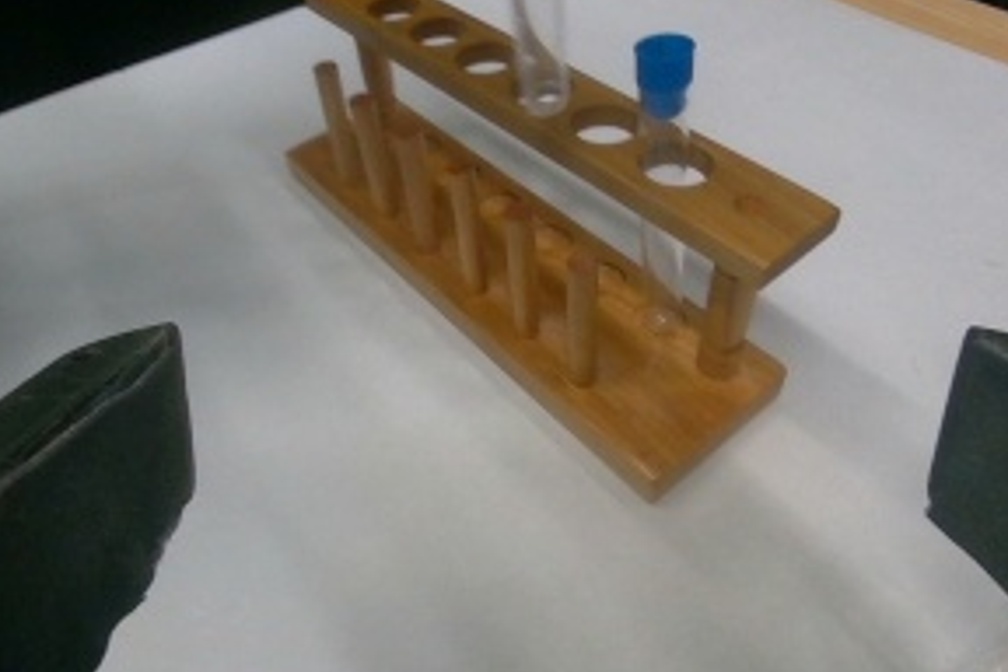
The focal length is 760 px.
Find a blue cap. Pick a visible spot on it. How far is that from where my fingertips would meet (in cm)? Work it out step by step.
Where the fingertips would meet: pixel (542, 355), depth ≈ 11.2 cm
Blue cap: pixel (666, 50), depth ≈ 20.6 cm
Forward = object depth - fingertip depth = 20.6 - 11.2 = 9.4 cm
Right of the fingertips ≈ 4.1 cm
Down from the fingertips ≈ -7.7 cm
Distance = √(forward² + right² + down²) = √(9.4² + 4.1² + (-7.7)²) = 12.8 cm
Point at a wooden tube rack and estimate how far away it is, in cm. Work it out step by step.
Location: (649, 390)
Opposite edges: (470, 331), (597, 86)
Span in the image = √((597 - 470)² + (331 - 86)²) = 276 px
Physical span ≈ 9.9 cm
Distance from the camera = focal length · physical span / span in the image = 760 · 9.9 / 276 = 27.3 cm
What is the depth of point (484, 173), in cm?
34.9
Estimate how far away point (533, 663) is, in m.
0.22
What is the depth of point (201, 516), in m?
0.26
